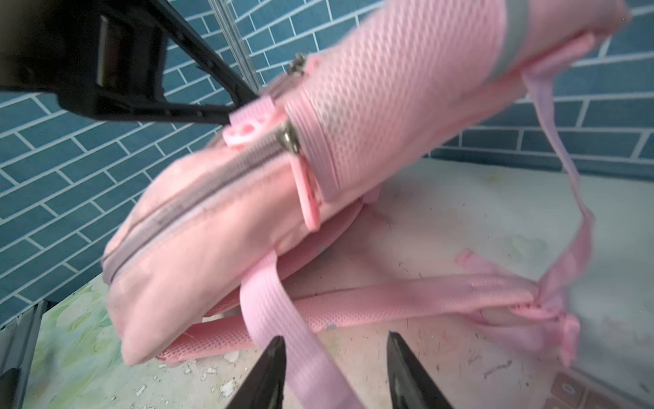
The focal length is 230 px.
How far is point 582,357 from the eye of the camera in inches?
7.59

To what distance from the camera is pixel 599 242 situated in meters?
0.255

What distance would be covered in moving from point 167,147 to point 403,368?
780 mm

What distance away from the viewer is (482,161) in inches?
17.28

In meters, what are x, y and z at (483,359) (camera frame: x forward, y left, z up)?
(0.213, -0.139, -0.125)

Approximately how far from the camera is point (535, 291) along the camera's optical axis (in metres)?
0.224

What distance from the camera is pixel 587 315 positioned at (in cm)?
21.1

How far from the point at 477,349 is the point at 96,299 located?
688 millimetres

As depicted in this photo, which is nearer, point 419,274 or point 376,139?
point 376,139

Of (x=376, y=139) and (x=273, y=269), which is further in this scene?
(x=273, y=269)

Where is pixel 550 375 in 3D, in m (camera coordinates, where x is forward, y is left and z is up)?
(0.184, -0.175, -0.121)

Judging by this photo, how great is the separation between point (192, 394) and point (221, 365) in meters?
0.040

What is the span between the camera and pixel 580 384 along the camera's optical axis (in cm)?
17.2

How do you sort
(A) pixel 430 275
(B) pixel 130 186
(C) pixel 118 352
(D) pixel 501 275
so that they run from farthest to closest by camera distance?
(B) pixel 130 186, (C) pixel 118 352, (A) pixel 430 275, (D) pixel 501 275

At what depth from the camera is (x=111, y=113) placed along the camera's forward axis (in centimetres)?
10.3

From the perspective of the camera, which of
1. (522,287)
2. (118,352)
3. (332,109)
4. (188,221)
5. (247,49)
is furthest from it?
(247,49)

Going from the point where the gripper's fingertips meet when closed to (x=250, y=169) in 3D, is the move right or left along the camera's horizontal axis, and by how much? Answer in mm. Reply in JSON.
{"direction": "left", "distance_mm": 39}

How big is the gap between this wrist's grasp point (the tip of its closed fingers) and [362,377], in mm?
173

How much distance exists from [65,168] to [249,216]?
0.696 m

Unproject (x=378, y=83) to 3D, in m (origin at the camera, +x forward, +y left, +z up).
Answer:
(0.087, -0.017, 0.046)

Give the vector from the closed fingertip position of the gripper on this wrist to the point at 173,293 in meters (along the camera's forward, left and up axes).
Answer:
(0.038, 0.090, 0.008)

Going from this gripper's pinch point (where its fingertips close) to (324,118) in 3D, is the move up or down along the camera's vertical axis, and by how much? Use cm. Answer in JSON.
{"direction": "up", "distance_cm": 8.6}

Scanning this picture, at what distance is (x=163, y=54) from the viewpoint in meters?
0.110

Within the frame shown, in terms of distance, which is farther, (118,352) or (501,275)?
(118,352)

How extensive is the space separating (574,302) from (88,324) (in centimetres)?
73.3

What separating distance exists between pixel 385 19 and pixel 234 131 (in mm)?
92

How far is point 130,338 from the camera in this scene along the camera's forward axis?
147 mm
